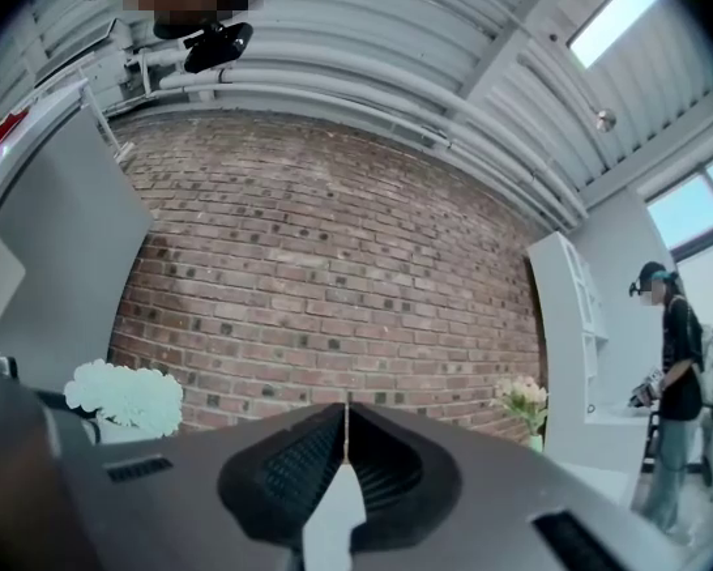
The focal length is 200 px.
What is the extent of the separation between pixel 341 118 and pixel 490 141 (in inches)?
47.63

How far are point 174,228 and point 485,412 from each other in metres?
1.570

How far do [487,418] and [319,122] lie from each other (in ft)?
6.326

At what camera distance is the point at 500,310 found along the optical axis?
96.4 centimetres

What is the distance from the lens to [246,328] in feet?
1.914

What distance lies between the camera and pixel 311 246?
0.756m

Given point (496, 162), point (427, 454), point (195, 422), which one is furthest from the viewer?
point (496, 162)

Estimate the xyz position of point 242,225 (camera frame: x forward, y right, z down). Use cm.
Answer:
(70.1, -44.7, -24.4)

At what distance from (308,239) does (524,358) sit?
4.327 feet

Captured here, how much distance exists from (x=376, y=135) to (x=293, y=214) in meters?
0.946

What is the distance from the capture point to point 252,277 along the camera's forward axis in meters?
0.647

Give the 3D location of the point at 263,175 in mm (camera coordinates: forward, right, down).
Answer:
(813, -428, -519)

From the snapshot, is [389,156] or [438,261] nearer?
[438,261]

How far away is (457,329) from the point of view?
82.5 centimetres

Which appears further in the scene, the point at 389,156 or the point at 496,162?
the point at 496,162

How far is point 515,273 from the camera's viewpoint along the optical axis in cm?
113.4

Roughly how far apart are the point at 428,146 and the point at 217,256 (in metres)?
1.611

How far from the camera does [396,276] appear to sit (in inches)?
32.35

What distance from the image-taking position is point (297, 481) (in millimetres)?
55

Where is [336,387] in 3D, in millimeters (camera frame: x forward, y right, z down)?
(602, -66, 338)

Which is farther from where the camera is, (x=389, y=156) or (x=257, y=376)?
(x=389, y=156)

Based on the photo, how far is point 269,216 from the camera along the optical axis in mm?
749

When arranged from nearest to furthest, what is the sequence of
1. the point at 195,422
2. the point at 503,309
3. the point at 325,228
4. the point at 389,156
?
the point at 195,422
the point at 325,228
the point at 503,309
the point at 389,156
